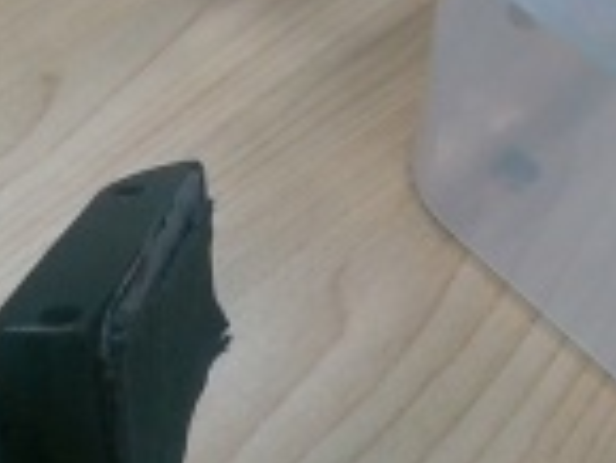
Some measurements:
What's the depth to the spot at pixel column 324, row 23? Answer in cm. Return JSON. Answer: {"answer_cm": 26.8}
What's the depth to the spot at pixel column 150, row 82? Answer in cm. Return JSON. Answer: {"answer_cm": 25.6}
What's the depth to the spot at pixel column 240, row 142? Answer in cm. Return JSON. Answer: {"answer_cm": 24.7}
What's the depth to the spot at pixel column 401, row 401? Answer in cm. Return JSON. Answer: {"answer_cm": 21.2}
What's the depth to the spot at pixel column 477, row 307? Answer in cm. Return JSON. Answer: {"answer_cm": 22.4}
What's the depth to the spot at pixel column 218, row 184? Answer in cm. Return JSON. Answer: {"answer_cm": 24.1}
